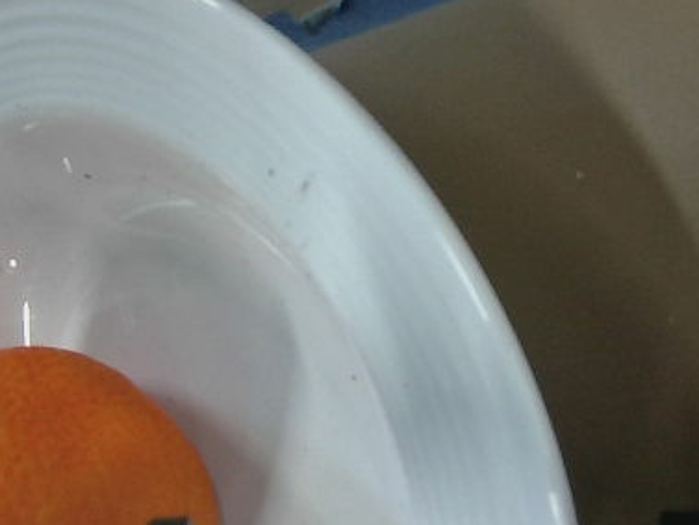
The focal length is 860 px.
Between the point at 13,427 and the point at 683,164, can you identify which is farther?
the point at 13,427

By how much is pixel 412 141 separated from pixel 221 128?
0.038 metres

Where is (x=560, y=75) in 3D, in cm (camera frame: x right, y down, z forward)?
(3.6, -3.2, 14.6)

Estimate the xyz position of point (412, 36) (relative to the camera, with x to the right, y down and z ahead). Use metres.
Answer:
(0.012, -0.042, 0.160)

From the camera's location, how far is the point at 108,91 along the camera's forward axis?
0.165 meters

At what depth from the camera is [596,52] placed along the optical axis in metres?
0.142

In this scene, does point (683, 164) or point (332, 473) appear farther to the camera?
point (332, 473)

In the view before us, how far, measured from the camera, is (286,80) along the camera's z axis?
137 millimetres

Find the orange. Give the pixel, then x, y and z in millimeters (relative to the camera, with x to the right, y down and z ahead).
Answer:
(23, 511), at (-63, 48, 170)

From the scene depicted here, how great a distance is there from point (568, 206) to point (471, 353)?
0.121 ft

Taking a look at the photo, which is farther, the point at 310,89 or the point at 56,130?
the point at 56,130

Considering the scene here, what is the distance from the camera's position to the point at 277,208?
148mm

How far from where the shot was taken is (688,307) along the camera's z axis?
0.143 metres

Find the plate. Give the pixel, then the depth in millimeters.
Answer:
[373,269], 138 millimeters

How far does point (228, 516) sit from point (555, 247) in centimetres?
10.5

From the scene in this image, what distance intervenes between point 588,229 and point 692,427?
0.124 feet

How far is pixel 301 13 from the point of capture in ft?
0.569

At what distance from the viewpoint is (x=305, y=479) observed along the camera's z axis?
0.190 metres

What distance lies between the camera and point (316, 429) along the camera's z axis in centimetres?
18.4
